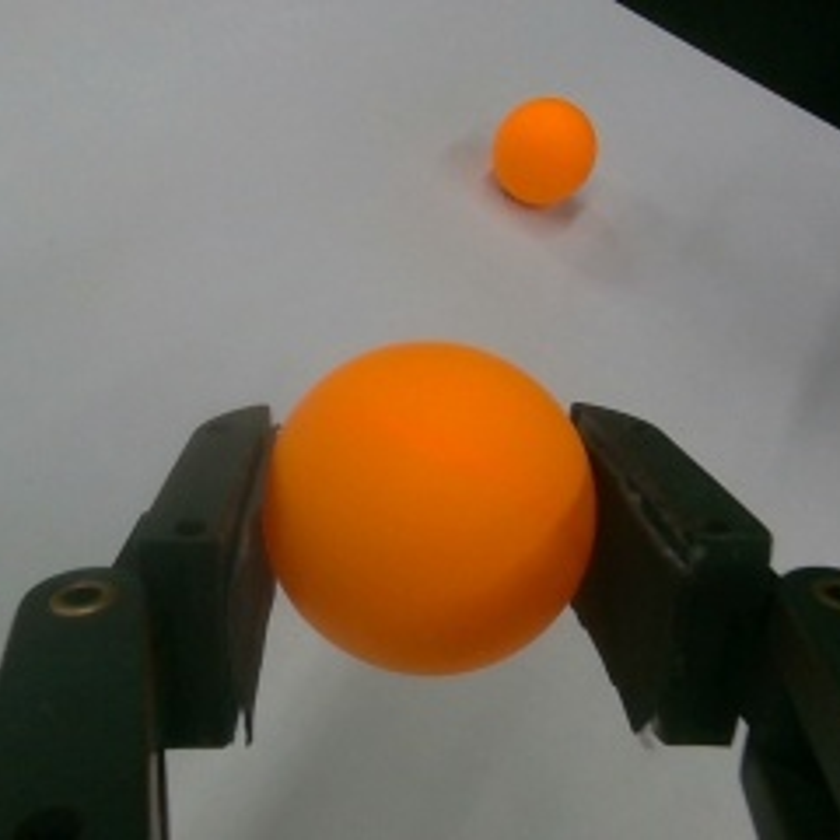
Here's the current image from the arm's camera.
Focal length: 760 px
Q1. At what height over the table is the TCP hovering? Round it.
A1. Approx. 9 centimetres

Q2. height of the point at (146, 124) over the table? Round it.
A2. Approx. 0 centimetres

